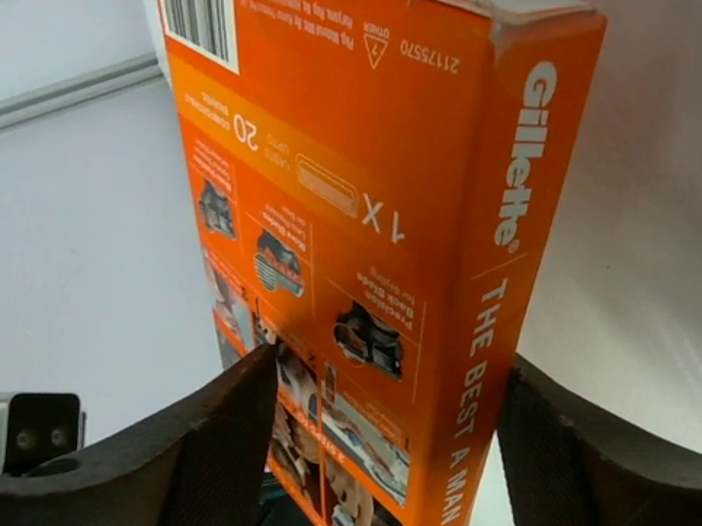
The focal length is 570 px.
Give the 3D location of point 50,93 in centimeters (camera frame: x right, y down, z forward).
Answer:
(-40.9, -23.0, 80.1)

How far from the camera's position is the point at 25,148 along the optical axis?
0.81 m

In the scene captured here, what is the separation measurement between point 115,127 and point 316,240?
2.688 ft

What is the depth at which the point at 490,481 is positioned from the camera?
0.995 ft

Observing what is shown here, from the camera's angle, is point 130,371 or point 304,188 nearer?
point 304,188

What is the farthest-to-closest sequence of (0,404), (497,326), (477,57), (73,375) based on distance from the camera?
1. (73,375)
2. (0,404)
3. (497,326)
4. (477,57)

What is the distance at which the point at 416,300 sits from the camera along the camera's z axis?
0.304ft

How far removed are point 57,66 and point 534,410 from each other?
82.4 centimetres

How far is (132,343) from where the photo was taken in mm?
786

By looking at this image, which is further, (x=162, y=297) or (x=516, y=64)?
(x=162, y=297)

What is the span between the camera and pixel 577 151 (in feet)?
0.44

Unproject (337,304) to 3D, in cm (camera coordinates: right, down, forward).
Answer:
(-0.2, 0.8, 11.4)

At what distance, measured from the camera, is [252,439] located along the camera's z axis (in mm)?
116

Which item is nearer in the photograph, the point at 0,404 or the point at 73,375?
the point at 0,404

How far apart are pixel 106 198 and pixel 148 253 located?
0.318ft

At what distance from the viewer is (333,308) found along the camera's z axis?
11.7cm

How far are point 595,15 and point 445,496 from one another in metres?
0.10

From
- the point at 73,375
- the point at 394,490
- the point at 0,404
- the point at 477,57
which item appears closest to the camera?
the point at 477,57

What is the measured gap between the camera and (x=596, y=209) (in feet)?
0.45

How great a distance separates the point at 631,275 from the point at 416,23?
3.68 inches

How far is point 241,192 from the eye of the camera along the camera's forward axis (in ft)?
0.44

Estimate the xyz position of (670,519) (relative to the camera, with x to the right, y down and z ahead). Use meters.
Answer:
(0.029, 0.023, 0.049)

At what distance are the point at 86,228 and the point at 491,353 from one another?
0.80 metres
